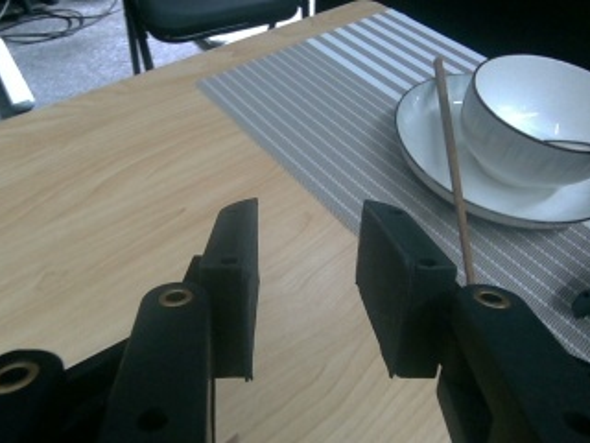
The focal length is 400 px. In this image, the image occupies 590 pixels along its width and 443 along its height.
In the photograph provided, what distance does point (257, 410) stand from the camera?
0.708 feet

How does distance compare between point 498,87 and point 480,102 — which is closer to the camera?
point 480,102

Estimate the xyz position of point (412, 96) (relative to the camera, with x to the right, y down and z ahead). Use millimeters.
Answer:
(103, -110, 359)

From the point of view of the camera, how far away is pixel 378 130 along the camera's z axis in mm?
370

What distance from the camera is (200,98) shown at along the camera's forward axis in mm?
385

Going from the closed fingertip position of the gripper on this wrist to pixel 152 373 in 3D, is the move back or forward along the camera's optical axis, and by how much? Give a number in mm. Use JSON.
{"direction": "back", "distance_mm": 59}

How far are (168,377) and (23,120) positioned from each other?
39.6 cm

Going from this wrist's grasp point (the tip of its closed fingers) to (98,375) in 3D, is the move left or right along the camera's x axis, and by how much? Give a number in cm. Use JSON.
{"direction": "left", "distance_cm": 3.5}

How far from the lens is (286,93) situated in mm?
398

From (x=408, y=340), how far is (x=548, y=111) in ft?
1.041

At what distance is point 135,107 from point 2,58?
1.465 metres

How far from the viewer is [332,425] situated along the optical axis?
0.215 metres

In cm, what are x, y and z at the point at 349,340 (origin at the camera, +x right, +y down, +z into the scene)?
(3.3, 7.2, 24.5)

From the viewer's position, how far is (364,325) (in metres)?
0.252

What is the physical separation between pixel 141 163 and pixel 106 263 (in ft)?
0.320

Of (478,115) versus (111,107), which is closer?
(478,115)

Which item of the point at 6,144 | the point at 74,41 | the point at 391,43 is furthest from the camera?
the point at 74,41

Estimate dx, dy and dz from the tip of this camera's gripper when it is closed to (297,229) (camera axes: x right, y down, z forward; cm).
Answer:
(-0.2, -0.1, 18.1)

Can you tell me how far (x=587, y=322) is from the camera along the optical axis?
0.863ft

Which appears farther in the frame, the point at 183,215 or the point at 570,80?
the point at 570,80

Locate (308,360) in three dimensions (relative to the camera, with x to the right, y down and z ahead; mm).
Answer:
(8, 82, 235)

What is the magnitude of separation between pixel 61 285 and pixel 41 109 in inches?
8.01

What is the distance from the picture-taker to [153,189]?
0.309 metres

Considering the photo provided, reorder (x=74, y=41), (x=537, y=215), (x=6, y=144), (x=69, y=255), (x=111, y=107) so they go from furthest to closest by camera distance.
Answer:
(x=74, y=41) > (x=111, y=107) > (x=6, y=144) > (x=537, y=215) > (x=69, y=255)

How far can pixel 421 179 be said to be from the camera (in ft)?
1.095

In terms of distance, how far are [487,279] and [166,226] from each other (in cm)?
22.7

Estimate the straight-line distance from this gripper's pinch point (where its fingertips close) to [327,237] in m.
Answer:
0.180
